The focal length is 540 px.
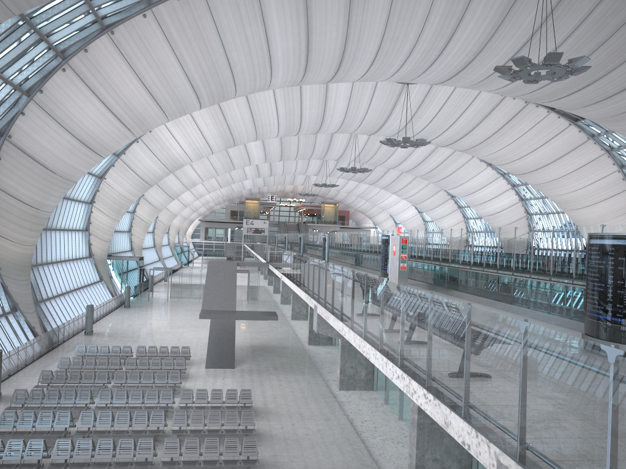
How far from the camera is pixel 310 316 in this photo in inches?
1332

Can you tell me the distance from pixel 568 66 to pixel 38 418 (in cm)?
2374

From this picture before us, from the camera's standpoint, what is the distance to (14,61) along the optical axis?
70.2 ft

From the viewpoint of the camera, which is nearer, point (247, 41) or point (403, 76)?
point (247, 41)

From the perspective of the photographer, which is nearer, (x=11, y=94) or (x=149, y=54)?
(x=11, y=94)

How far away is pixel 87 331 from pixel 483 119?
116 feet

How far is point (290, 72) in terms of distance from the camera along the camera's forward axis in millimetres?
30460

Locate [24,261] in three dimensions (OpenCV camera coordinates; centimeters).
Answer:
(-1547, 142, 2904)

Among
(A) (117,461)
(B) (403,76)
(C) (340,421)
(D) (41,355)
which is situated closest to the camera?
(A) (117,461)

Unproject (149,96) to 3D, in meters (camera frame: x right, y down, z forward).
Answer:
(-8.27, -7.00, 27.42)

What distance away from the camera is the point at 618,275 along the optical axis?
26.2 ft

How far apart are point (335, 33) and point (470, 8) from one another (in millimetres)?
6712

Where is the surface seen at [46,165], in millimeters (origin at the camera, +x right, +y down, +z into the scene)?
(-13331, -3444, 27146)

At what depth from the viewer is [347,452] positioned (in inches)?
660

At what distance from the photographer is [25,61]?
21.6 meters

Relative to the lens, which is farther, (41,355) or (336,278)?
(41,355)

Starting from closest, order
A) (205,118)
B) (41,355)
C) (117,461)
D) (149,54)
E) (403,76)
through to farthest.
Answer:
(117,461), (149,54), (41,355), (403,76), (205,118)

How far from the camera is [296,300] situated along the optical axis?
43.8 metres

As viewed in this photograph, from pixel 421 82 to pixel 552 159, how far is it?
67.6ft

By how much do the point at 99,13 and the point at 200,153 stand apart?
2580 cm

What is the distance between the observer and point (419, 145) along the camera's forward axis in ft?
139

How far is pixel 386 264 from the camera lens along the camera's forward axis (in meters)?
20.2

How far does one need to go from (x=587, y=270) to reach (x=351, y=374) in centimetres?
1650
